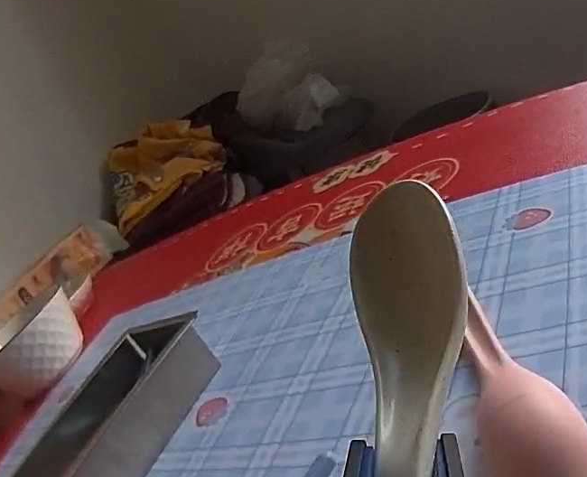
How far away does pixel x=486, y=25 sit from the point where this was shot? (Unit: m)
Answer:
It's roughly 1.126m from the lens.
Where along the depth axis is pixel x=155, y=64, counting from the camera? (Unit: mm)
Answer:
1411mm.
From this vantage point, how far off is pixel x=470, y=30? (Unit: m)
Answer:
Approximately 1.147m.
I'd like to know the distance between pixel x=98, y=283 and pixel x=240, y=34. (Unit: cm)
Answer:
About 80.3cm, straight-line.
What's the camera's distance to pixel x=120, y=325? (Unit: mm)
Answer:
Roughly 595mm from the viewpoint.
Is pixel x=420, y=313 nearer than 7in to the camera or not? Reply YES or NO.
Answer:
YES
